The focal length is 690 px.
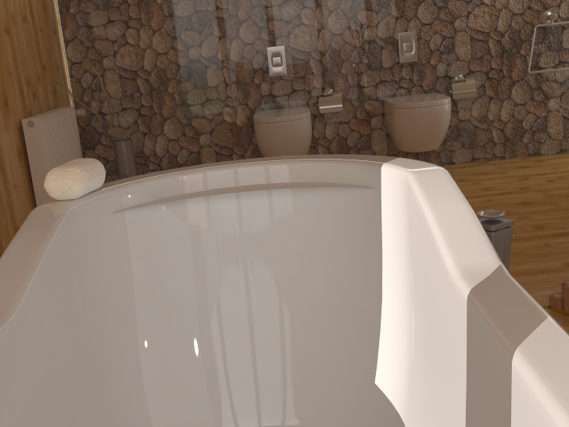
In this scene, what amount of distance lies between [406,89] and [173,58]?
159 cm

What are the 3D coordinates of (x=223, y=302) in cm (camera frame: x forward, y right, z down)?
(171, -15, 22)

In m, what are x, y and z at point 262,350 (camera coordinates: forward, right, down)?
(1.70, -0.06, 0.33)

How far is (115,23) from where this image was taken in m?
4.61

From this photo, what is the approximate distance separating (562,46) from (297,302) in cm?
373

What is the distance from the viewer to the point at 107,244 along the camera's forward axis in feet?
5.05

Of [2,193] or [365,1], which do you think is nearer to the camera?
[2,193]

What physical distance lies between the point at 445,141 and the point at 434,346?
3.73 m

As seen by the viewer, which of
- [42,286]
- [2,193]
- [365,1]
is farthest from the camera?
[365,1]

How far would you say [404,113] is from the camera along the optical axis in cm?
431

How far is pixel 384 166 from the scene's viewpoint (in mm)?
1511

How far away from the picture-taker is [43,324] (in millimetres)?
1223

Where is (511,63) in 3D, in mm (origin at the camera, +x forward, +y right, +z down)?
(4694, 1519, -1005)

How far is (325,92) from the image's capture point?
15.5ft

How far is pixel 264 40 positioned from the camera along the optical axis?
15.2 ft

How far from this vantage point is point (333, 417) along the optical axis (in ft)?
5.33

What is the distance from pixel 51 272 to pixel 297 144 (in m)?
3.18

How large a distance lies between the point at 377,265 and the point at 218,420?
53 centimetres

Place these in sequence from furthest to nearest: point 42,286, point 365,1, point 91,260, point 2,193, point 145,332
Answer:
point 365,1, point 2,193, point 145,332, point 91,260, point 42,286

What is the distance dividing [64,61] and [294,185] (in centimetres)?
352

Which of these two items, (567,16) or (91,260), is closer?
(91,260)

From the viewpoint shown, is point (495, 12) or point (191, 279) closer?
point (191, 279)

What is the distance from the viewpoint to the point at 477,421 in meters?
0.99
